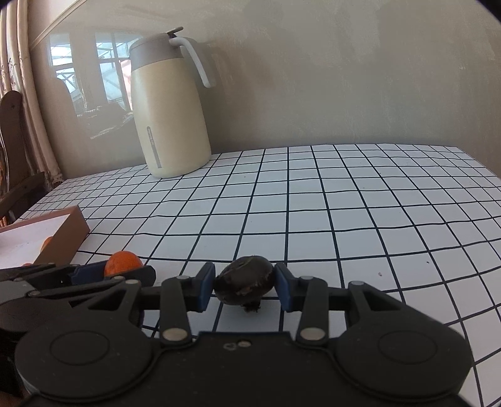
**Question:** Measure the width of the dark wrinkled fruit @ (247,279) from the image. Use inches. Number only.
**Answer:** 1.1

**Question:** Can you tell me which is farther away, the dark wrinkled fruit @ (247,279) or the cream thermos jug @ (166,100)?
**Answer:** cream thermos jug

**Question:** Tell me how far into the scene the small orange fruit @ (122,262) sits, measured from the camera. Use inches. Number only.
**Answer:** 6.8

